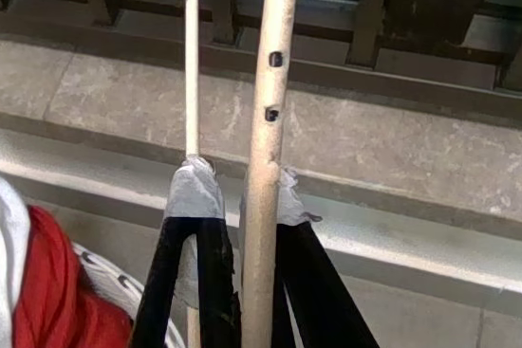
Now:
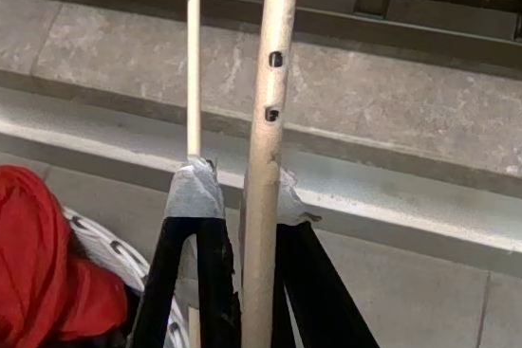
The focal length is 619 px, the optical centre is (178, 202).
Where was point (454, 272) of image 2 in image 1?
[448, 310]
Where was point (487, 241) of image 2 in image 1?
[478, 279]
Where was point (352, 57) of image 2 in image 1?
[345, 105]
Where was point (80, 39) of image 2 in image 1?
[90, 87]
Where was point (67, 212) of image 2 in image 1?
[77, 248]
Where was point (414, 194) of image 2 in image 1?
[406, 234]
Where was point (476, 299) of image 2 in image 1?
[470, 336]
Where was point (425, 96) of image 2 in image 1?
[413, 141]
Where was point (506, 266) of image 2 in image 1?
[498, 304]
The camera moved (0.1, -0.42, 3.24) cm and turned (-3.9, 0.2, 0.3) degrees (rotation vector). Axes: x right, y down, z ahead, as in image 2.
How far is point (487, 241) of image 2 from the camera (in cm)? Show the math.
Match in image 1: (478, 279)
Lens distortion: small
Corrected for the turn = (478, 279) rotated by (3.9, -0.2, -0.3) degrees = (474, 235)
Parallax in x = 474 - 487 = -13 px
Pixels from centre = 474 - 178 = 296 px
Depth = (focal length × move right - pixels from centre × move ahead) / parallax = (619 × 0.1 - 296 × 3.24) / (-13) = (61.9 - 959.04) / (-13) = -897.14 / (-13) = 69.0 cm
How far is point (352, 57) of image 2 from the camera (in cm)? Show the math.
Match in image 1: (345, 105)
Lens distortion: small
Corrected for the turn = (345, 105) rotated by (3.9, -0.2, -0.3) degrees = (344, 61)
Parallax in x = 344 - 352 = -8 px, too small to triangulate
Estimated depth ≈ 56.2 cm
